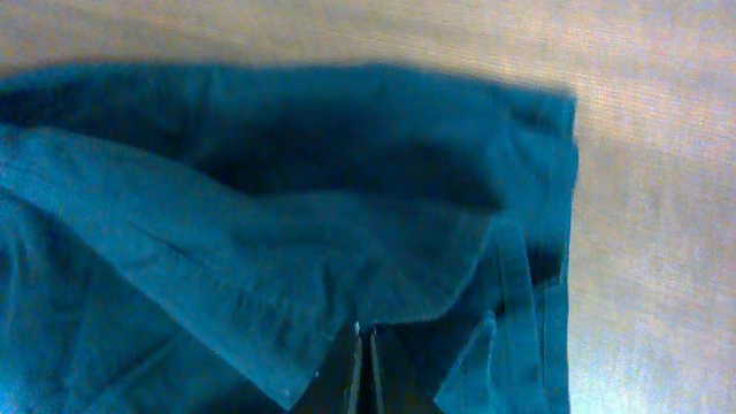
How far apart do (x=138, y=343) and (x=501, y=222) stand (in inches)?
10.57

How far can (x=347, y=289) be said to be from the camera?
22.9cm

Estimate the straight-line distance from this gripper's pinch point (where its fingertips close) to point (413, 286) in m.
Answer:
0.13

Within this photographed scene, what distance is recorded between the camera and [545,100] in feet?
0.70

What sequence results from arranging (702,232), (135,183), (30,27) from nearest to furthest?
(702,232), (135,183), (30,27)

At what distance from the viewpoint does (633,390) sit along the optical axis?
0.621 ft

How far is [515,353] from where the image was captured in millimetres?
206

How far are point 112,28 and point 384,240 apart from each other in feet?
0.92

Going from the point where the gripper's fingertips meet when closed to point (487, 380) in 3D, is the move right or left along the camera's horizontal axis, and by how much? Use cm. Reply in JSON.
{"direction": "right", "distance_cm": 6.9}

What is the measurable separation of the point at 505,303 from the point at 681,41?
0.564ft

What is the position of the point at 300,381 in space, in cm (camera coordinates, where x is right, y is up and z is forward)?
(-3.7, -10.3, 21.8)

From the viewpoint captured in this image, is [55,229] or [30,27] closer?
[55,229]

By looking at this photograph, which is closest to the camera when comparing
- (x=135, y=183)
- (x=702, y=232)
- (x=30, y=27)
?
(x=702, y=232)

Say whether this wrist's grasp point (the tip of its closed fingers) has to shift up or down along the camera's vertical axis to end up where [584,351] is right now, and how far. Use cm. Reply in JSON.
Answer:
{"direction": "down", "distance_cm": 4.2}

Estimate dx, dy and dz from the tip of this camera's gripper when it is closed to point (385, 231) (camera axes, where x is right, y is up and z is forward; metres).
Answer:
(0.013, 0.019, 0.139)

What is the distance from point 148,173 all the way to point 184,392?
0.507ft

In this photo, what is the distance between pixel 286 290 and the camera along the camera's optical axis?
0.23 metres

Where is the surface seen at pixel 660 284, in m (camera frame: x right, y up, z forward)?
(0.154, -0.041, 0.192)

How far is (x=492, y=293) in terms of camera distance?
215mm

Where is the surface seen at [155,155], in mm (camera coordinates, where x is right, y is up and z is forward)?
(-144, 35, 256)

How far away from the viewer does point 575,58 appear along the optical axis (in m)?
0.21

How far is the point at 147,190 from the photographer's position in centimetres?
24.5

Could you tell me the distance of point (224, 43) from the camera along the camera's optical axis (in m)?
0.27

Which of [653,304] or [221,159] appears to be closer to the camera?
[653,304]

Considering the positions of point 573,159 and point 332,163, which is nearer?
point 573,159

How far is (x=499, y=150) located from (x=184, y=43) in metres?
0.24

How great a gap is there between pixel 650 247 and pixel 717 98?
0.09 metres
